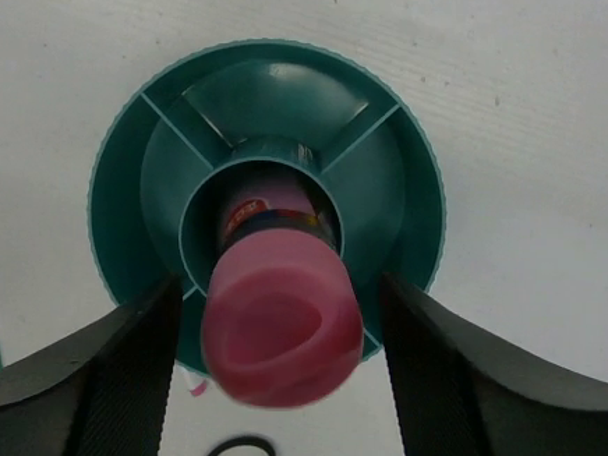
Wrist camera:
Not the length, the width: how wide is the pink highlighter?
In reality, the pink highlighter is 37 mm wide.
